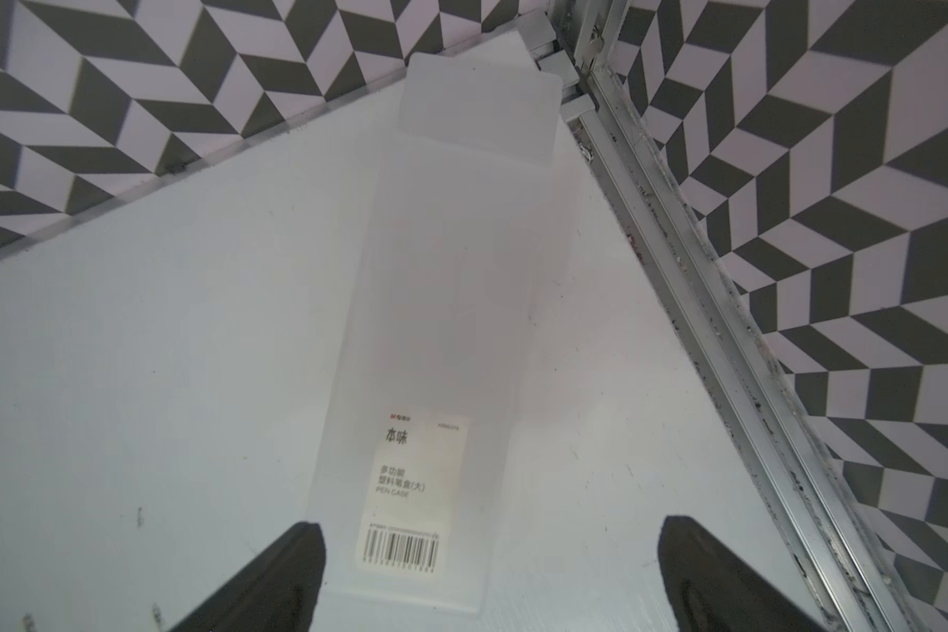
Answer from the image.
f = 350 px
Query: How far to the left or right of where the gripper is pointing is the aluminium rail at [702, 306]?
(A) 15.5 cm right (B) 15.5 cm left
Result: (A) 15.5 cm right
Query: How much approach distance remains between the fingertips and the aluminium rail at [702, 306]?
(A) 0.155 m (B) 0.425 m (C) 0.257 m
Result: (A) 0.155 m
